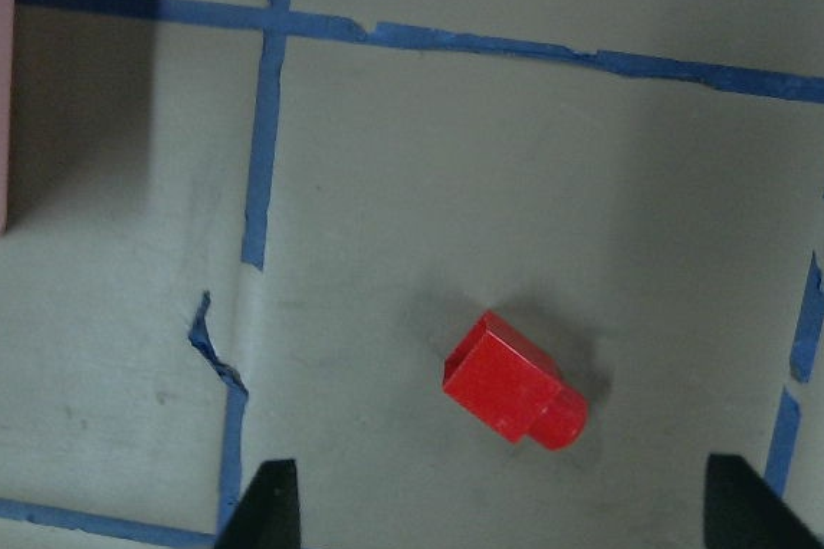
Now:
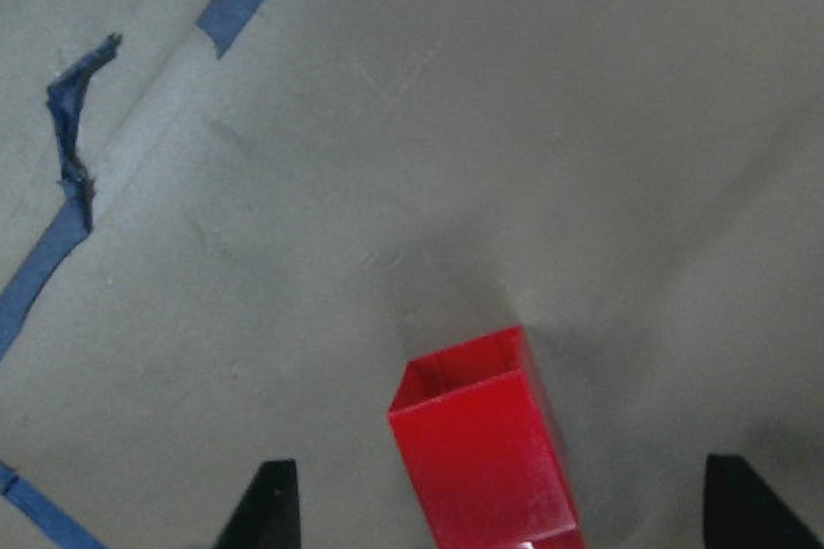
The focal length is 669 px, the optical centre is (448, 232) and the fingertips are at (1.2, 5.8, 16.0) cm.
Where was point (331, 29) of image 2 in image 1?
[307, 225]
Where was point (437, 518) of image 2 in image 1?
[494, 423]
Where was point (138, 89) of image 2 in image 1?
[231, 310]
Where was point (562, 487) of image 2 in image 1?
[542, 373]
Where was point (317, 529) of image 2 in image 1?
[455, 476]
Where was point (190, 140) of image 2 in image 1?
[271, 318]
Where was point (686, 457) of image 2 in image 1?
[613, 321]
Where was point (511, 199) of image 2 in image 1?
[443, 251]
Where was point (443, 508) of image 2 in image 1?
[494, 417]
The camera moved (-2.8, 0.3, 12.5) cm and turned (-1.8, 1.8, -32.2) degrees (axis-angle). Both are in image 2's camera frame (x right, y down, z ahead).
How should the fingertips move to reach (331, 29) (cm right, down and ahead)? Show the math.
In image 1: (307, 225)
Lens distortion: small
With the camera's turn undone = (307, 225) rotated by (1.8, -1.8, 32.2) degrees = (317, 124)
Disparity in y = 124 − 29 = 95 px
Pixels from centre = 124 − 232 = -108 px
Depth = (focal length × move down − pixels from centre × move ahead) / disparity = (669 × 0.3 − (-108) × 12.5) / 95 = (200.7 − (-1350)) / 95 = 1550.7 / 95 = 16.3 cm
Right of the camera = (x − centre x) × depth / focal length = (331 − 448) × 16.3 / 669 = -2.9 cm
Down from the camera = (y − centre y) × depth / focal length = (29 − 232) × 16.3 / 669 = -4.9 cm
From the fingertips = (right, down, depth) − fingertips = (-2.9, -4.9, 16.3) − (1.2, 5.8, 16.0) = (-4.1, -10.7, 0.3) cm
Would closing now pinch that exact spot? no
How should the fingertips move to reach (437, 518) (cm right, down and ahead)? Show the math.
In image 1: (494, 423)
Lens distortion: small
With the camera's turn undone = (494, 423) rotated by (1.8, -1.8, 32.2) degrees = (371, 391)
Disparity in y = 391 − 518 = -127 px
Pixels from centre = 391 − 232 = 159 px
Depth = (focal length × move down − pixels from centre × move ahead) / disparity = (669 × 0.3 − 159 × 12.5) / (-127) = (200.7 − 1987.5) / (-127) = -1786.8 / (-127) = 14.1 cm
Right of the camera = (x − centre x) × depth / focal length = (437 − 448) × 14.1 / 669 = -0.2 cm
Down from the camera = (y − centre y) × depth / focal length = (518 − 232) × 14.1 / 669 = 6.0 cm
From the fingertips = (right, down, depth) − fingertips = (-0.2, 6.0, 14.1) − (1.2, 5.8, 16.0) = (-1.4, 0.2, -1.9) cm
Would closing now pinch that exact spot? yes
